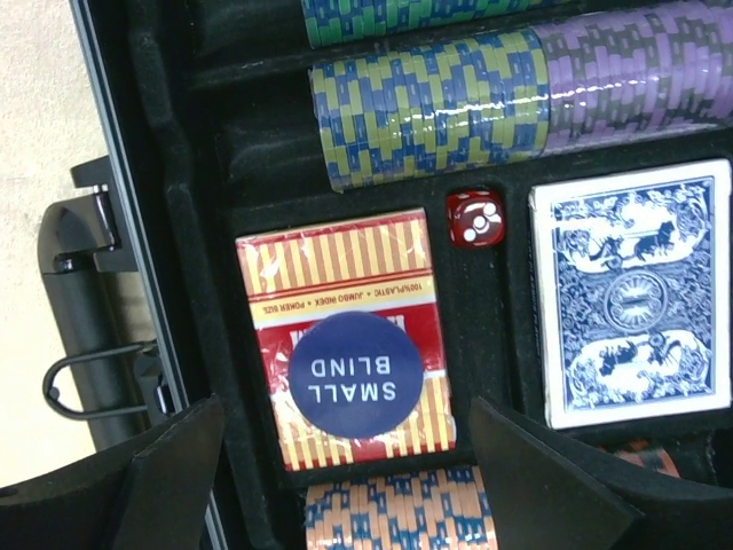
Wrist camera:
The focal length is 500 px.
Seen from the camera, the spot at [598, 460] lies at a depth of eighty-nine millimetres.
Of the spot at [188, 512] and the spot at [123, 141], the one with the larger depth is the spot at [123, 141].
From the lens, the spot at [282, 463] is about one hundred eighty-nine millimetres away.
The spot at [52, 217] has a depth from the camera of one hundred seventy-four millimetres.
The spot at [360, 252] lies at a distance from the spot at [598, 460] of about one hundred one millimetres.
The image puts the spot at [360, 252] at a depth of one hundred seventy millimetres.
